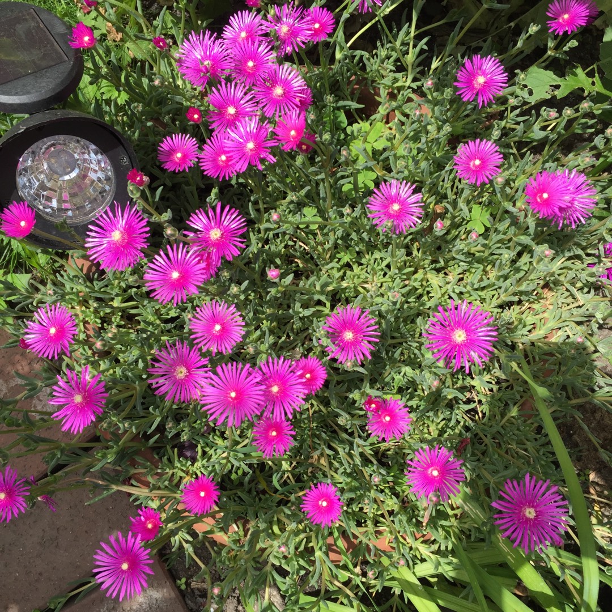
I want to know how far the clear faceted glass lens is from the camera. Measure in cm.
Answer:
50.1
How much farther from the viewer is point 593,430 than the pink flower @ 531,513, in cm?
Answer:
14.4
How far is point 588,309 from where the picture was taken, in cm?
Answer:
53.4
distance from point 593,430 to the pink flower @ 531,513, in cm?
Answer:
17.3
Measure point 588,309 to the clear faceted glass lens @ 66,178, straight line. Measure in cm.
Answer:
37.7
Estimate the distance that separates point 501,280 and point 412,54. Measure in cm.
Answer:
17.8
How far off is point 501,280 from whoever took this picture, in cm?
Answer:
54.4
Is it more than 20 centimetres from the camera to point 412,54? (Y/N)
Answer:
Y
